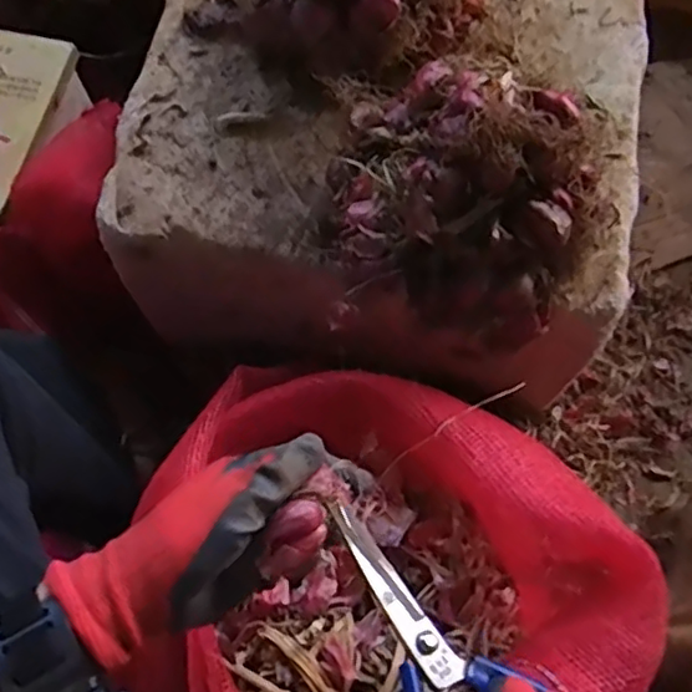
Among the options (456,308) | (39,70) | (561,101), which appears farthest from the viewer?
(39,70)

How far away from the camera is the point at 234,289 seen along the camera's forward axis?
0.67 m

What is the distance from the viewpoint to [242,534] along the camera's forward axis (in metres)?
0.35

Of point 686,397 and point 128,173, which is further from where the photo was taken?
point 686,397

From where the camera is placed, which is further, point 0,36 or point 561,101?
point 0,36

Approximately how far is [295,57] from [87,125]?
0.986ft

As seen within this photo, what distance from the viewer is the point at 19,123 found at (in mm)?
786

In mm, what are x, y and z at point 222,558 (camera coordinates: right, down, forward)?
(-62, 106, 352)

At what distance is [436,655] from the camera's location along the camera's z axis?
34.7cm

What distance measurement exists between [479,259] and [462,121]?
9.3 centimetres

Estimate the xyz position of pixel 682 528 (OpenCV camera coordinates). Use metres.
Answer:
(0.369, 0.200, 0.770)

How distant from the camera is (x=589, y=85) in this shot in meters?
0.63

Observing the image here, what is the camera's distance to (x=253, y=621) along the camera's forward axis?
49.8 centimetres

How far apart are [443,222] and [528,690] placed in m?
0.29

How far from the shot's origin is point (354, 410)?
539mm

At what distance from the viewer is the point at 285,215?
1.940 feet

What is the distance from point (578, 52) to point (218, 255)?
37.7 cm

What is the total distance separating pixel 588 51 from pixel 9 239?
0.61m

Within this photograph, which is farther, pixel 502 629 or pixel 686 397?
pixel 686 397

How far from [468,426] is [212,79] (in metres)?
0.40

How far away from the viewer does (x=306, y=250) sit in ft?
1.90

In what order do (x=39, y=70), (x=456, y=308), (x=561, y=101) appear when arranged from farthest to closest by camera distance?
(x=39, y=70)
(x=456, y=308)
(x=561, y=101)

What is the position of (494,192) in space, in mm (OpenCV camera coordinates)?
(98, -102, 464)
